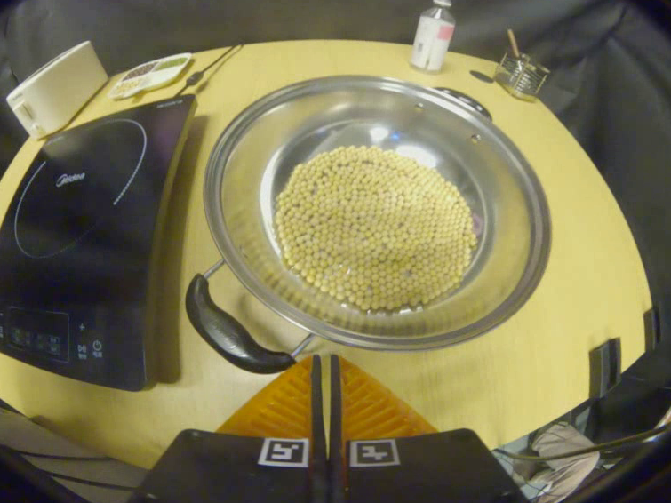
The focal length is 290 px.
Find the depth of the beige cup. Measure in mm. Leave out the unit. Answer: Beige cup not found
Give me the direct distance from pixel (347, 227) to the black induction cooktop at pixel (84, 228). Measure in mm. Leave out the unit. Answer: 244
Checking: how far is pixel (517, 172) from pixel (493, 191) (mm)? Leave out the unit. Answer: 34
